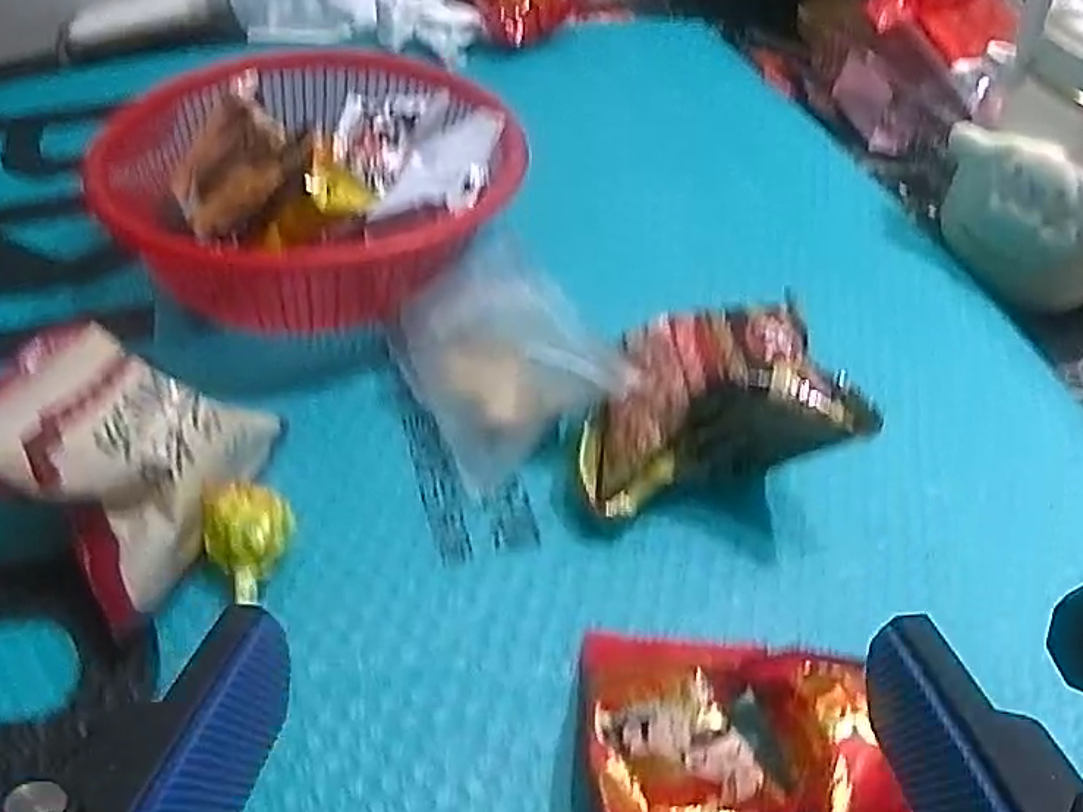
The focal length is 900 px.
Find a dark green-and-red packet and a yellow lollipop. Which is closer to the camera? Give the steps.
Dark green-and-red packet: at (712, 408), depth ≈ 27.8 cm
Yellow lollipop: at (248, 528), depth ≈ 24.5 cm
Depths: 24.5 < 27.8
Closer: yellow lollipop
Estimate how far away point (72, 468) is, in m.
0.22
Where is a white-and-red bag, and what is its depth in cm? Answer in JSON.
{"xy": [104, 437], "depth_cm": 22.4}
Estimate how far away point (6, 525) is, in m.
0.26
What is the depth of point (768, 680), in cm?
22.9
